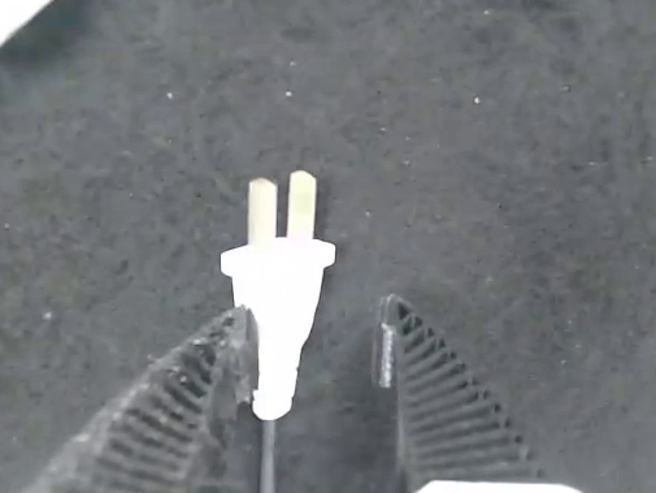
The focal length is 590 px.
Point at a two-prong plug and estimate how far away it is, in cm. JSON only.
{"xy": [278, 286], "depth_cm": 11.7}
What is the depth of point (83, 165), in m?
0.118
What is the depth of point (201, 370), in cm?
10.4
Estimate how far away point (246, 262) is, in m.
0.118
